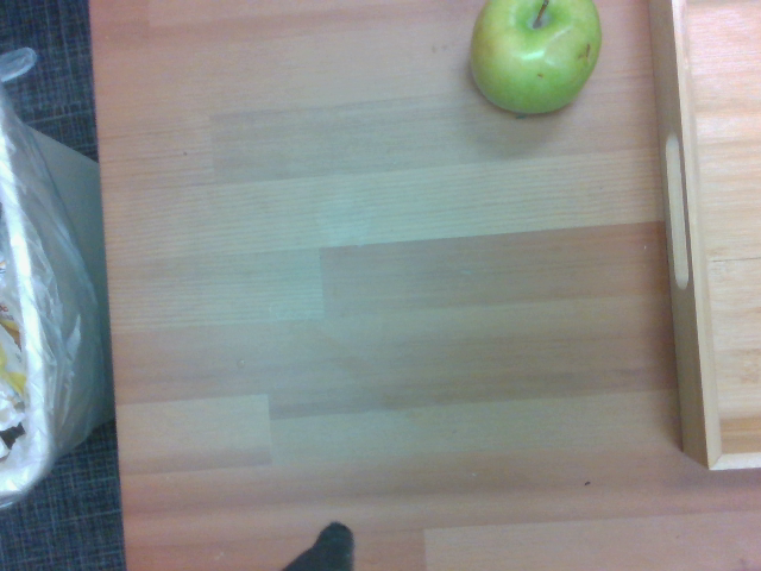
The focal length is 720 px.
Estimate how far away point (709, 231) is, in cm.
36.5
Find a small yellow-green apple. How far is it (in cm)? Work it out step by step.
Location: (535, 54)
Opposite edges: (470, 57), (598, 57)
Apparent span = 598 − 470 = 128 px
Real span ≈ 5.9 cm
Depth = focal length × real span ÷ apparent span = 720 × 5.9 ÷ 128 = 33.2 cm
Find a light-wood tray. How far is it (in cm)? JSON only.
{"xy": [702, 238], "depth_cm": 32.9}
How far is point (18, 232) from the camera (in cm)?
38.0
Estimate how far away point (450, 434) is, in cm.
36.7
